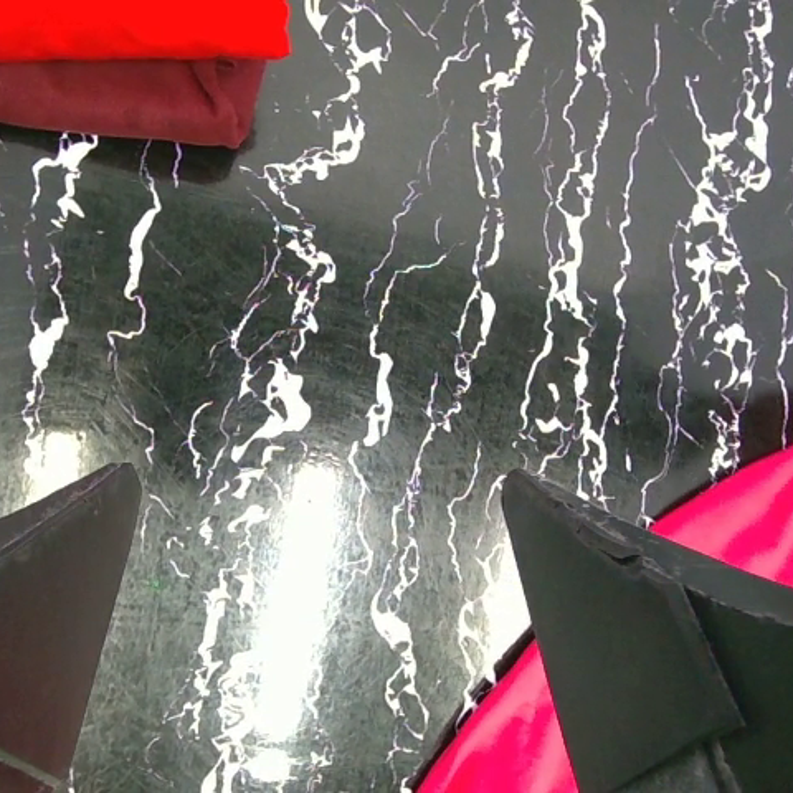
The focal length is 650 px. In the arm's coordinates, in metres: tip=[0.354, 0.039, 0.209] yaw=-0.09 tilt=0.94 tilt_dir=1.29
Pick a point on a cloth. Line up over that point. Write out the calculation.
Cloth: at (775, 521)
Spot straight below the gripper: (226, 454)
Error right in the image ≈ 0.327 m
Error up in the image ≈ -0.038 m
Image right, in the arm's axes = (cos(yaw), sin(yaw)) = (cos(-0.09), sin(-0.09)) = (0.996, -0.090)
Image up, in the arm's axes = (-sin(yaw), cos(yaw)) = (0.090, 0.996)
Move = error right * image right + error up * image up = 0.327 * (0.996, -0.090) + (-0.038) * (0.090, 0.996) = (0.322, -0.067) m
New position = tip + move = (0.354, 0.039) + (0.322, -0.067) = (0.676, -0.028) m
Length of the move = sqrt(0.322^2 + (-0.067)^2) = 0.329 m
Lined up already (within 0.02 m)? 0.329 >= 0.02, so no
